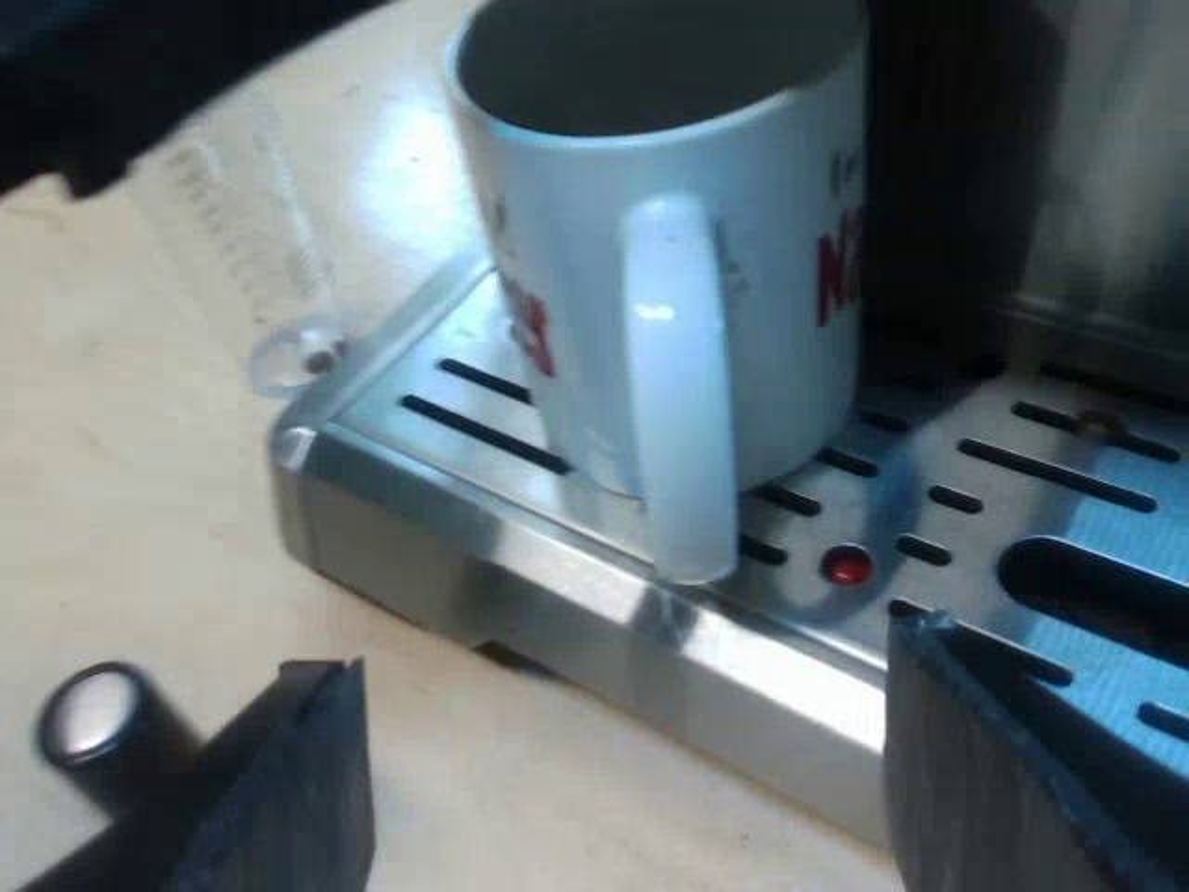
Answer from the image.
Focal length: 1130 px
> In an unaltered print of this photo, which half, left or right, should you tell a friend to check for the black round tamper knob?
left
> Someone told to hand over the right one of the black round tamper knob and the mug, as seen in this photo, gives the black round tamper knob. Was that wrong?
yes
